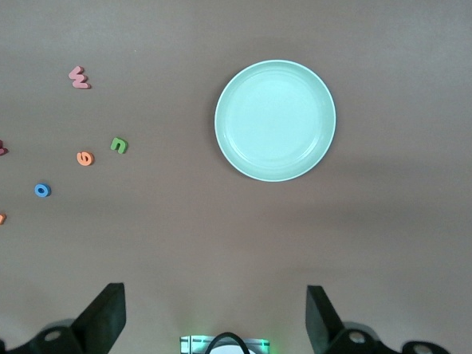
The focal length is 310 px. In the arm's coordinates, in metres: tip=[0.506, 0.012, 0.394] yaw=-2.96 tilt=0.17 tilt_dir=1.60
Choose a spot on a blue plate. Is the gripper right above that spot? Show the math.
Blue plate: pixel (274, 111)
Going straight down, the gripper lands at: (235, 152)
Error right in the picture ≈ 0.067 m
Error up in the picture ≈ 0.069 m
Picture right, in the arm's axes = (cos(yaw), sin(yaw)) = (cos(-2.96), sin(-2.96)) = (-0.984, -0.181)
Picture up, in the arm's axes = (-sin(yaw), cos(yaw)) = (0.181, -0.984)
Move = error right × picture right + error up × picture up = 0.067 × (-0.984, -0.181) + 0.069 × (0.181, -0.984) = (-0.053, -0.080) m
Goal = tip + move = (0.506, 0.012) + (-0.053, -0.080) = (0.453, -0.068) m
Length of the move = √((-0.053)² + (-0.080)²) = 0.096 m
Lined up (within 0.02 m)? 0.096 ≥ 0.02, so no
